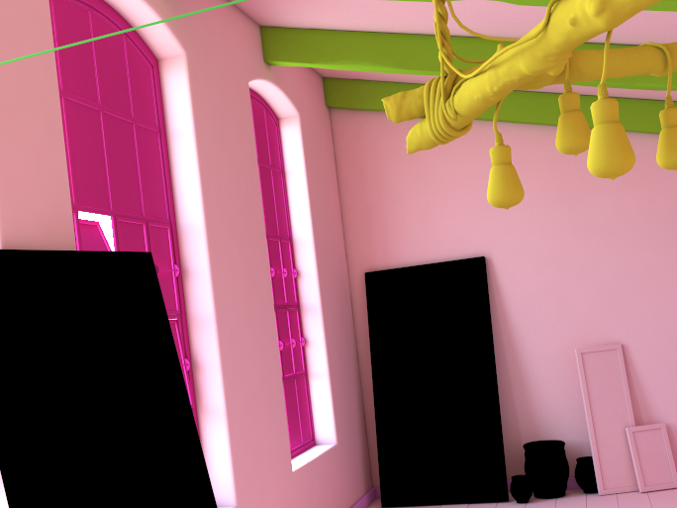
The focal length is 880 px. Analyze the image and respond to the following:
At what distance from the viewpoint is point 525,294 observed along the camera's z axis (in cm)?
819

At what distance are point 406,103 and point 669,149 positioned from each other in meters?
0.76

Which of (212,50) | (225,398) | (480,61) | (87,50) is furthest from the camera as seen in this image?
(212,50)

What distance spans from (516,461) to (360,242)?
2.54 metres

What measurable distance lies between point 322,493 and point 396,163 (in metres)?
3.29

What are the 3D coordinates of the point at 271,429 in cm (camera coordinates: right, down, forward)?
(-46, 122, 603)

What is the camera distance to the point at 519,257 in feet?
27.0

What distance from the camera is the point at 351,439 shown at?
7.98 meters

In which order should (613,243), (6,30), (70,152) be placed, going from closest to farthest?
(6,30)
(70,152)
(613,243)

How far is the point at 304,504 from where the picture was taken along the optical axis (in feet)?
21.3

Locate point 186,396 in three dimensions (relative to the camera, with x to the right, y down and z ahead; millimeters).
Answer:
(-717, 672, 4078)

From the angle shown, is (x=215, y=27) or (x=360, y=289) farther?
(x=360, y=289)

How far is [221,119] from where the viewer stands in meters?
5.90

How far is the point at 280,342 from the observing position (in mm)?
7031

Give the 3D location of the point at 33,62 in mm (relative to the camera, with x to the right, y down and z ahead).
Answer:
(-1335, -834, 3826)

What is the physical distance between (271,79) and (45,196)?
3586mm

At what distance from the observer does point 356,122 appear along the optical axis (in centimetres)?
868

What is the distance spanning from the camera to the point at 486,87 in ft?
7.79

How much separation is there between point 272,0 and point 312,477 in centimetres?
355

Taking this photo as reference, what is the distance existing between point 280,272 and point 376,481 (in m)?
2.55

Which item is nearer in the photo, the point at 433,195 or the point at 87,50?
the point at 87,50

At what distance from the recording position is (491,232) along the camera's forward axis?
8.29 meters

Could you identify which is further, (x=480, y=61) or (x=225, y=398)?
(x=225, y=398)
